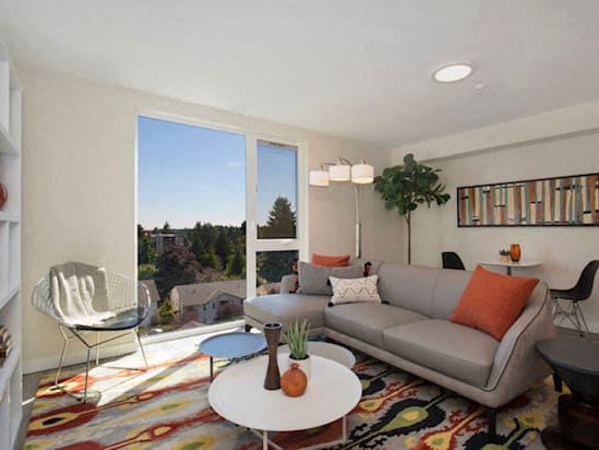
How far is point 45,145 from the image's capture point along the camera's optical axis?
308 cm

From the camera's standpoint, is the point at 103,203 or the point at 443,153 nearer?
the point at 103,203

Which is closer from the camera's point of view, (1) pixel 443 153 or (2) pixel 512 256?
(2) pixel 512 256

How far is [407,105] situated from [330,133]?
1359mm

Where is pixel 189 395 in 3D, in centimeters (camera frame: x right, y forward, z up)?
(-76, 247, -118)

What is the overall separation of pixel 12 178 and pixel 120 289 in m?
1.41

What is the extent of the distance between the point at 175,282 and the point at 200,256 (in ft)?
1.26

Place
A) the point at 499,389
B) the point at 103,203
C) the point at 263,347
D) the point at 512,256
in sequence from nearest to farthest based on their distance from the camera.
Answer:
1. the point at 499,389
2. the point at 263,347
3. the point at 103,203
4. the point at 512,256

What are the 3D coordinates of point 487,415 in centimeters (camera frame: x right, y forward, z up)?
(113, 212, -114)

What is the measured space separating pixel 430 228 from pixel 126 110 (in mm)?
4452

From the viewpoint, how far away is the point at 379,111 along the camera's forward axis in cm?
410

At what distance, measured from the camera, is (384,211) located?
5.69 metres

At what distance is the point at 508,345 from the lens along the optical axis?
196 centimetres

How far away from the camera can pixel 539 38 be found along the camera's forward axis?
2.51 meters

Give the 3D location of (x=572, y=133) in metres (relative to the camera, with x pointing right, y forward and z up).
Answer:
(3.02, 3.89, 1.01)

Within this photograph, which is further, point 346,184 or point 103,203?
point 346,184

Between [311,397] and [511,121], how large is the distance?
13.7 ft

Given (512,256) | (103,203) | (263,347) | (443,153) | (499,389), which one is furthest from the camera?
(443,153)

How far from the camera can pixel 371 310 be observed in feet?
9.95

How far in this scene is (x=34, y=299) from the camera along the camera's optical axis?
2634 millimetres

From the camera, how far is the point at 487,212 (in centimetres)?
489

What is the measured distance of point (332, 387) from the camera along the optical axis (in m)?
1.85

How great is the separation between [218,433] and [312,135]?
3.78 meters
